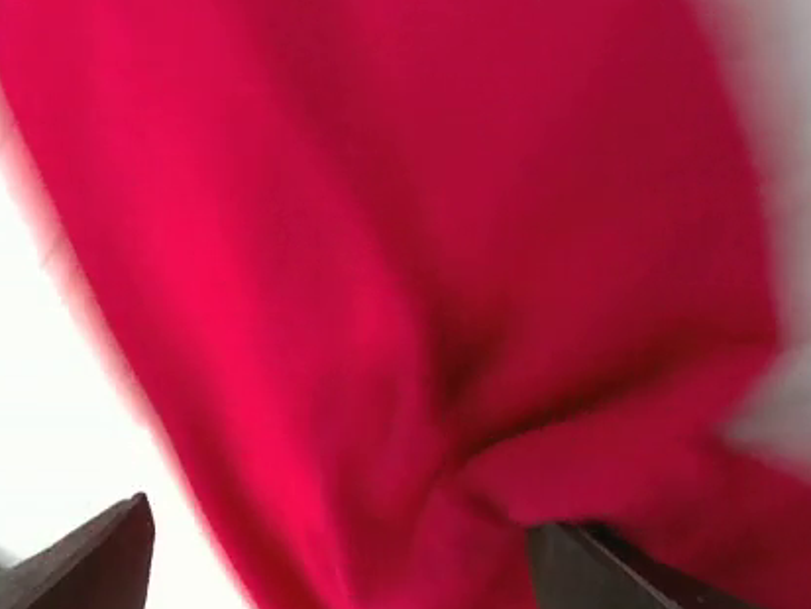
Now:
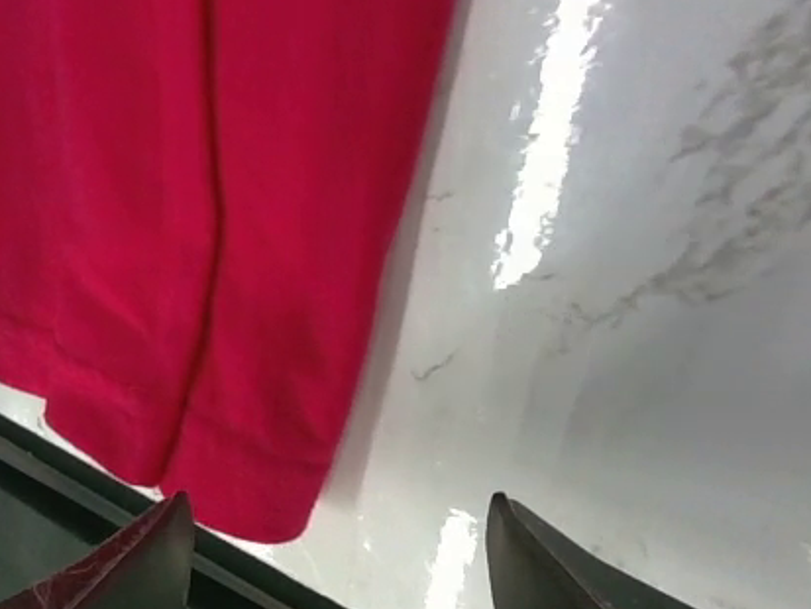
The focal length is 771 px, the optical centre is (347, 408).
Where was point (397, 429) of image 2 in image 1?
hidden
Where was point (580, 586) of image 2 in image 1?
on the gripper
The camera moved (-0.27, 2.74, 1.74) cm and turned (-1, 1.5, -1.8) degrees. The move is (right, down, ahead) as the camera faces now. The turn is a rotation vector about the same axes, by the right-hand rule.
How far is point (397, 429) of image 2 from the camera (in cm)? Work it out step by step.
Match in image 1: hidden, so can't triangulate
Depth ~ 17.7 cm
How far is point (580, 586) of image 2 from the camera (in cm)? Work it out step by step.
Match in image 1: it moves with the camera, so can't triangulate
Depth ~ 9.7 cm
